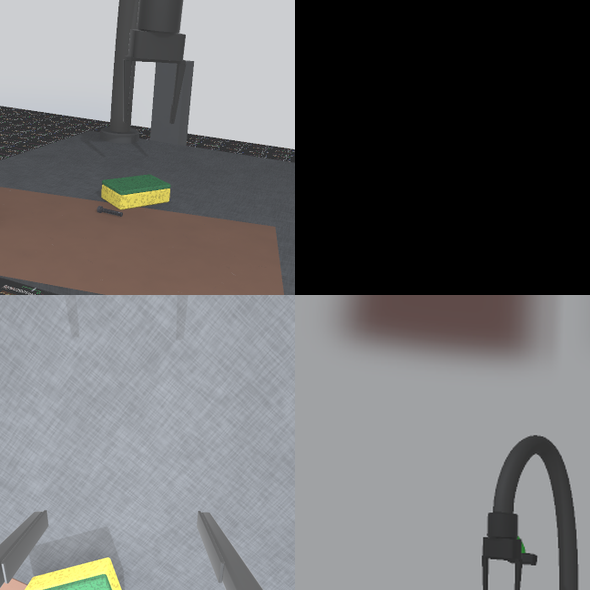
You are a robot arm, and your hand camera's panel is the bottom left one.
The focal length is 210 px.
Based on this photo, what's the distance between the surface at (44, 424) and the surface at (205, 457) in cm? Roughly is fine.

The surface at (44, 424) and the surface at (205, 457) sit about 15 centimeters from each other.

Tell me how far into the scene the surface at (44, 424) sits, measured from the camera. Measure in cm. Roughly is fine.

The depth at the surface at (44, 424) is 19 centimeters.

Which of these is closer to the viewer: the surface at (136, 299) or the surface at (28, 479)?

Out of the surface at (136, 299) and the surface at (28, 479), closest to the camera is the surface at (136, 299).

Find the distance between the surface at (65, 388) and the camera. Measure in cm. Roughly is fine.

Looking through the camera, the surface at (65, 388) is about 18 centimeters away.

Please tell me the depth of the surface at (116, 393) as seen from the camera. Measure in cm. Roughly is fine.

Along the camera's viewing axis, the surface at (116, 393) is 18 centimeters out.

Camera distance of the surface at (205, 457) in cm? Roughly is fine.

By my estimate, the surface at (205, 457) is 20 centimeters from the camera.

